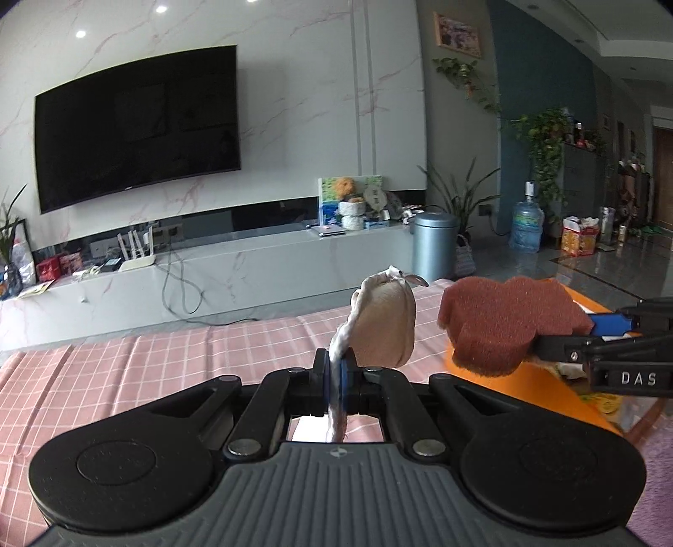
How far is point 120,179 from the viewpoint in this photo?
1.203m

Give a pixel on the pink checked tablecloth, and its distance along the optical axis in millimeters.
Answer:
(168,357), 474 millimeters

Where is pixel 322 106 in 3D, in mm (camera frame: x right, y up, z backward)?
(-90, 958, -1546)

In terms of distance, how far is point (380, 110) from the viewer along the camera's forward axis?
5.456 ft

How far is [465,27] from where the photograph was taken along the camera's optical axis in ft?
5.422

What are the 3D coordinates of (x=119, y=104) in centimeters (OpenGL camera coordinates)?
(-105.6, 85.3, -106.6)

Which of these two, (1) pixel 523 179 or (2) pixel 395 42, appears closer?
(2) pixel 395 42

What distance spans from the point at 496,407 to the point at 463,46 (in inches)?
99.88

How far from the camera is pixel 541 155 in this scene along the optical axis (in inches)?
83.25

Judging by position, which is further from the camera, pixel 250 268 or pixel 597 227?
pixel 597 227

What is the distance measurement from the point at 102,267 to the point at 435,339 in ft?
5.136

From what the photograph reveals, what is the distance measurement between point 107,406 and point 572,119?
12.094 ft

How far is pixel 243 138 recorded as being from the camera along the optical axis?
4.780 feet

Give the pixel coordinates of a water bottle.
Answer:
(525,225)

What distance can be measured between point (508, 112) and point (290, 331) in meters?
2.506

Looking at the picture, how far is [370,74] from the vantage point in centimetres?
156.5

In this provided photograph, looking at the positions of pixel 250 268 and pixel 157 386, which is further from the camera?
pixel 250 268

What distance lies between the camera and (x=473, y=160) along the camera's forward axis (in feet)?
6.698

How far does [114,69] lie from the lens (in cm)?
97.6
